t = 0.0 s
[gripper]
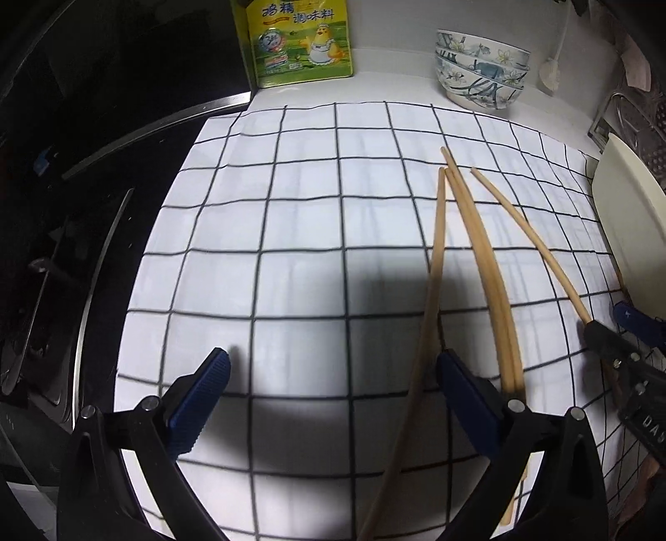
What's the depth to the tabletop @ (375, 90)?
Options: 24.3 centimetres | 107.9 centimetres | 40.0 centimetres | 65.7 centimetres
24.3 centimetres
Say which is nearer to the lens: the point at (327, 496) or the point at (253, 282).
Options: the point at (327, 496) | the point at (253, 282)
the point at (327, 496)
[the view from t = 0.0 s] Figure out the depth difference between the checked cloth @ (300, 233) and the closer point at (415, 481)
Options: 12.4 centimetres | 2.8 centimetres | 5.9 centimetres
5.9 centimetres
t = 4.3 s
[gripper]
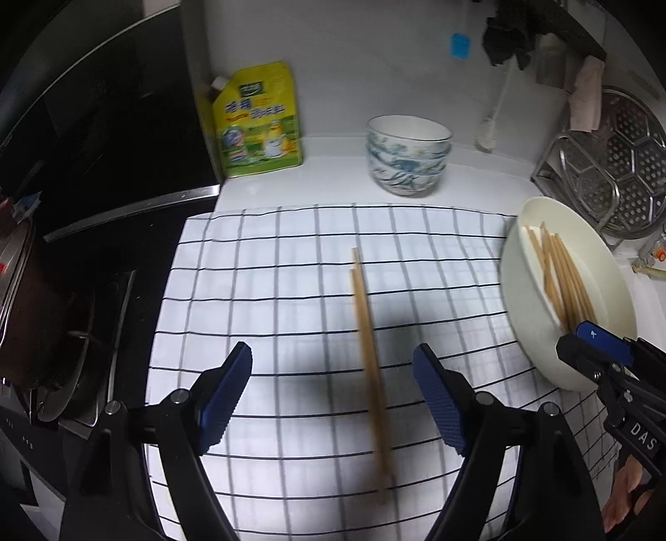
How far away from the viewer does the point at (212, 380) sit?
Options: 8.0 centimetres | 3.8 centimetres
8.0 centimetres
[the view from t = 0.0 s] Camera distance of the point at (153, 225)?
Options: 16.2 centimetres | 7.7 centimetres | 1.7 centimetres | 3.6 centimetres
16.2 centimetres
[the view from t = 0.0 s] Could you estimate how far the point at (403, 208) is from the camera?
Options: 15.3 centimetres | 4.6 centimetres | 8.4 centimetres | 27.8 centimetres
15.3 centimetres
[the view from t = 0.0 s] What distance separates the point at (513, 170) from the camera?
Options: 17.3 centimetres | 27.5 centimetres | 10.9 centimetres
17.3 centimetres
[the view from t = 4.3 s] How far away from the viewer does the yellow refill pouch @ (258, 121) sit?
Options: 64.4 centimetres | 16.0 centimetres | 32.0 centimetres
32.0 centimetres
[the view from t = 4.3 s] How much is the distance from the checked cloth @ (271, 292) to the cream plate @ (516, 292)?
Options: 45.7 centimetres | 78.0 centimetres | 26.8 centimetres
26.8 centimetres
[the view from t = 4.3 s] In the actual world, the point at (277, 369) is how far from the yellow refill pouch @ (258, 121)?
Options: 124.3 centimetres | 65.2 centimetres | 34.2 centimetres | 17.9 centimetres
34.2 centimetres
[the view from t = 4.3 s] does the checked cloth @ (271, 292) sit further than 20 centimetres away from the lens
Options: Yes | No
Yes
